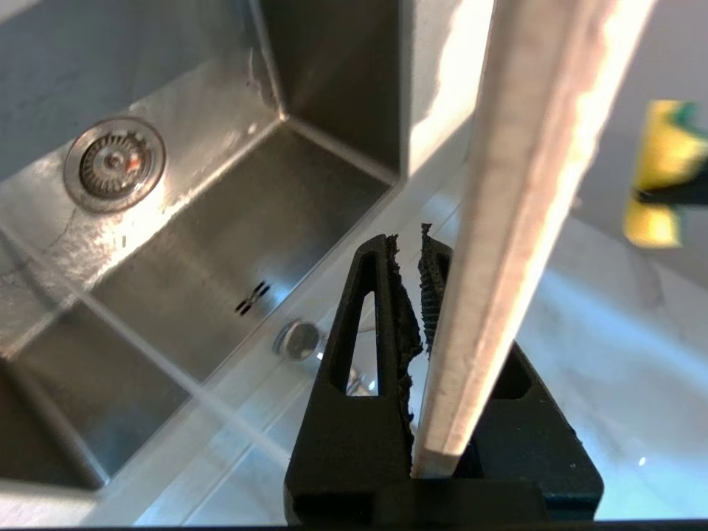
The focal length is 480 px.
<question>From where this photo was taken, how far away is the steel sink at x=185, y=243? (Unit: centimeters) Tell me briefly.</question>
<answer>The distance between the lens and the steel sink at x=185, y=243 is 61.1 cm.</answer>
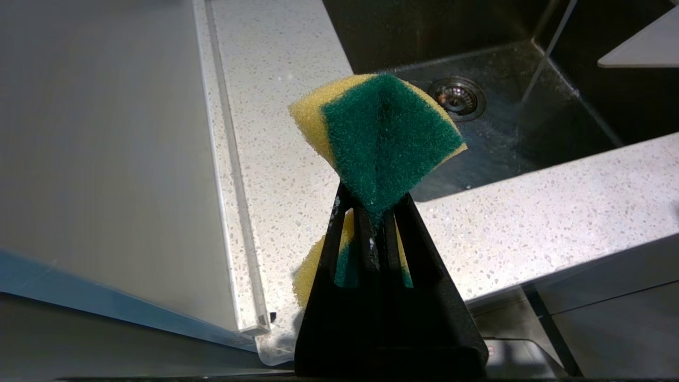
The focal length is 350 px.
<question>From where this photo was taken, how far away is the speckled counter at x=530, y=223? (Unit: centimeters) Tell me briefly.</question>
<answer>The distance between the lens and the speckled counter at x=530, y=223 is 32.7 cm.</answer>
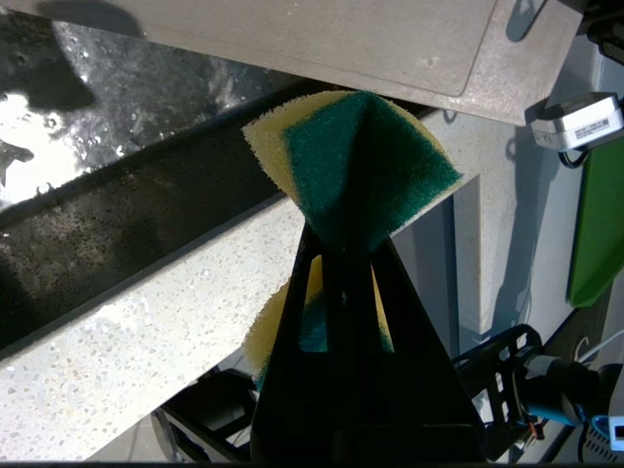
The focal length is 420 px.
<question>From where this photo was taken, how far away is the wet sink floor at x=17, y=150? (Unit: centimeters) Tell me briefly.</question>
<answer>The distance between the lens and the wet sink floor at x=17, y=150 is 38.9 cm.</answer>
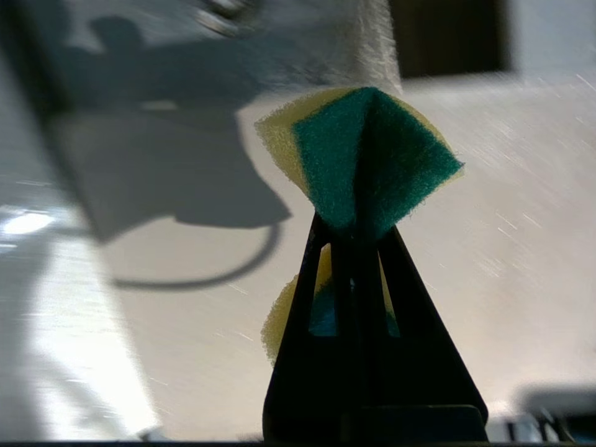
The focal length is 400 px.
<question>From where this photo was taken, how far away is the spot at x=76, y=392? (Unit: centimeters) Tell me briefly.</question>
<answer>The distance between the lens and the spot at x=76, y=392 is 35.1 cm.</answer>
